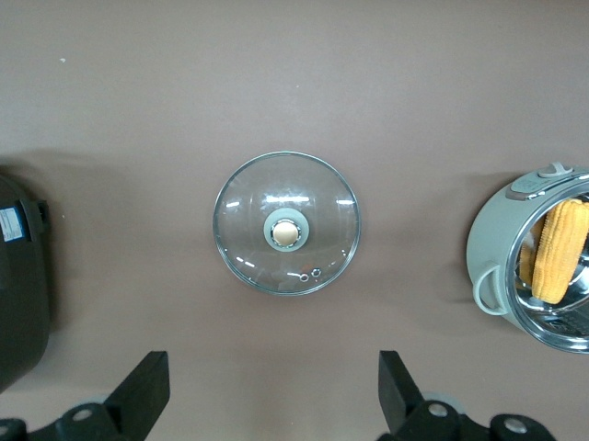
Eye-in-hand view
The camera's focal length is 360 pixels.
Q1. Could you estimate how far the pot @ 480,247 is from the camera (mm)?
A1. 529 millimetres.

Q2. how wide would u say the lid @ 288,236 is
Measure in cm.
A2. 23.7 centimetres.

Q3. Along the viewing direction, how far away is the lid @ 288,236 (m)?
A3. 0.533 metres.

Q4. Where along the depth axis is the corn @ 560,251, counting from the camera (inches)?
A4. 19.7 inches.

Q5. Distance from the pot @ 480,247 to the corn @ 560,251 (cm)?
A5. 10.2 centimetres.

